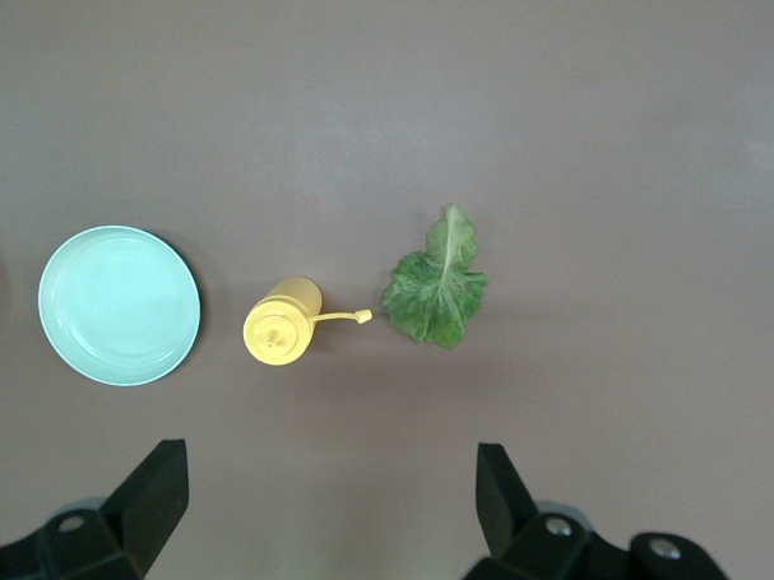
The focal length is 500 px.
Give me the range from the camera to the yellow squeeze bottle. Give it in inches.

17.4 in.

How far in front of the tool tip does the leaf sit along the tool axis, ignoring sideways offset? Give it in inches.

17.0 in.

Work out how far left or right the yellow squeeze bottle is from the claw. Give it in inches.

Left: 2.6 in.

